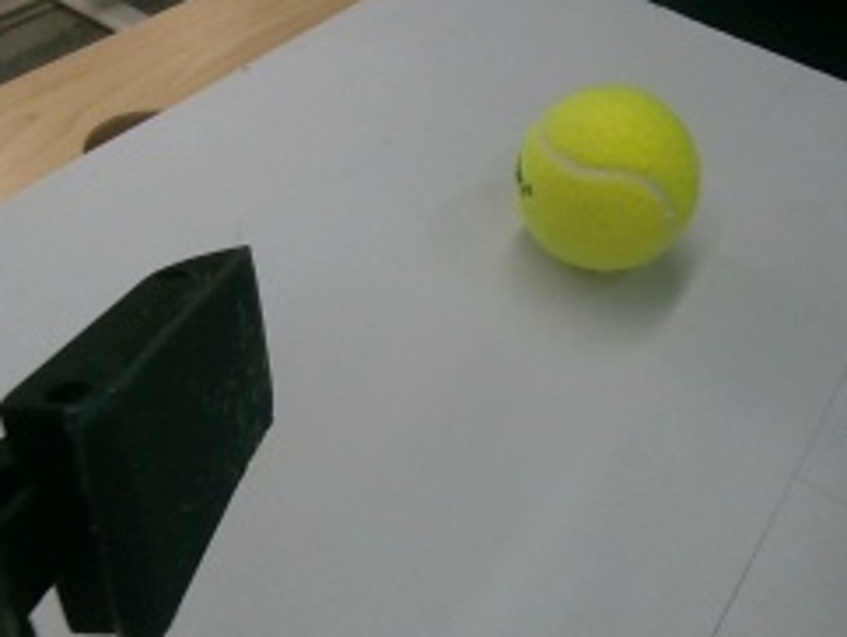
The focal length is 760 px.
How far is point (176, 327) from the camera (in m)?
0.080
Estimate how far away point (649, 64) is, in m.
0.397
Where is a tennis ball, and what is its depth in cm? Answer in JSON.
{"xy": [607, 162], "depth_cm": 24.7}
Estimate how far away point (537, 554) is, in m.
0.219
